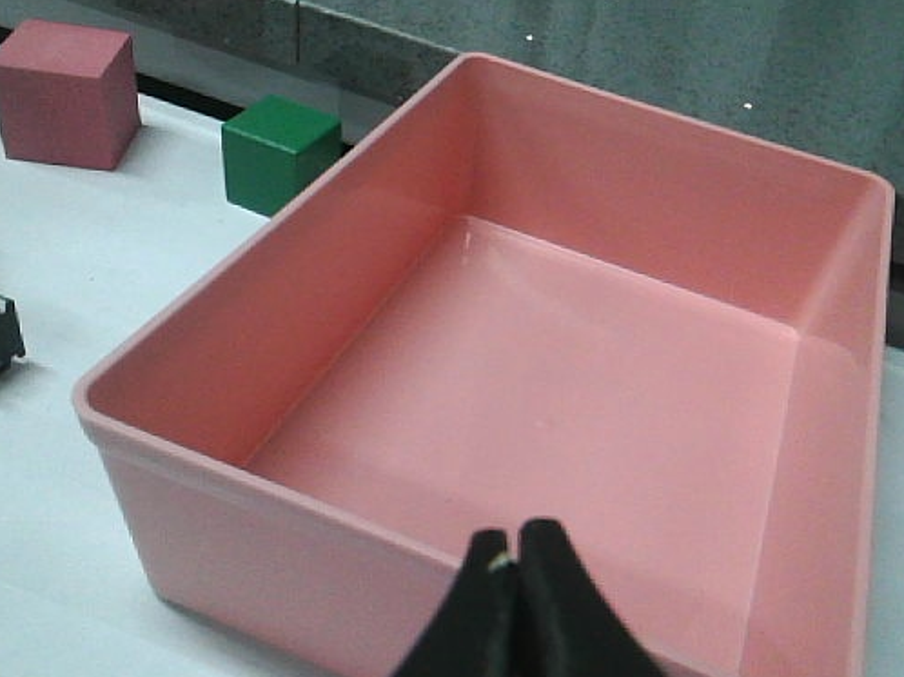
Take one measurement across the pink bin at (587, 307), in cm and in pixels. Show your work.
Physical span ≈ 24.6 cm
Opposite edges: (153, 319), (873, 455)
Apparent span = √((873 - 153)² + (455 - 319)²) = 733 px
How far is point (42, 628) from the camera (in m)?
0.313
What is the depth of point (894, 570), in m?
0.400
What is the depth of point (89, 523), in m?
0.347
